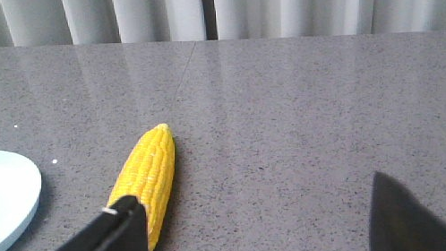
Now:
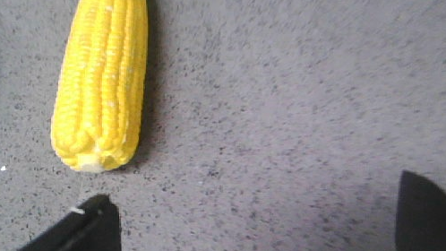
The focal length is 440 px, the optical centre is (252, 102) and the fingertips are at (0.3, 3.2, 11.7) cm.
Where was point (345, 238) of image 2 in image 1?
out of view
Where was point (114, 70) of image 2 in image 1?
[150, 188]
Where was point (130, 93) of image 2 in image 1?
[158, 205]
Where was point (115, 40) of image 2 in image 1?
[153, 172]
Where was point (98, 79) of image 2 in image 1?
[140, 190]
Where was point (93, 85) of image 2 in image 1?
[136, 193]
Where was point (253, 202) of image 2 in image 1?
out of view
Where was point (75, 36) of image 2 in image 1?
[127, 169]
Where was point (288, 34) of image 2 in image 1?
[271, 185]
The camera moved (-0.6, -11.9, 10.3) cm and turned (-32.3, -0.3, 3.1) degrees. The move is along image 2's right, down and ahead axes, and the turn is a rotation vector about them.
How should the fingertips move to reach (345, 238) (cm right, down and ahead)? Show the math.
Match in image 1: out of view, so can't triangulate
Estimated depth ≈ 24.9 cm
Right of the camera = (x − centre x) × depth / focal length = (345 − 252) × 24.9 / 440 = 5.3 cm
Down from the camera = (y − centre y) × depth / focal length = (238 − 102) × 24.9 / 440 = 7.7 cm
Offset = (right, down, depth) − fingertips = (5.3, 7.7, 24.9) − (0.3, 3.2, 11.7) = (5.0, 4.5, 13.2) cm
Would closing now pinch that exact spot? no
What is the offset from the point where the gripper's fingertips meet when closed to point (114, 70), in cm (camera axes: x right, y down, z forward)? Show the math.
Match in image 1: (150, 188)
Lens distortion: small
Corrected for the turn = (150, 188) rotated by (32.3, 0.3, -3.1) degrees = (145, -63)
Shift in y = -63 − 70 = -133 px
Pixels from centre = -63 − 102 = -165 px
Depth = (focal length × move down − pixels from centre × move ahead) / shift = (440 × (-11.9) − (-165) × 10.3) / (-133) = (-5236 − (-1699.5)) / (-133) = -3536.5 / (-133) = 26.6 cm
Right of the camera = (x − centre x) × depth / focal length = (114 − 252) × 26.6 / 440 = -8.3 cm
Down from the camera = (y − centre y) × depth / focal length = (70 − 102) × 26.6 / 440 = -1.9 cm
Offset = (right, down, depth) − fingertips = (-8.3, -1.9, 26.6) − (0.3, 3.2, 11.7) = (-8.6, -5.1, 14.9) cm
Would closing now pinch that exact spot? no
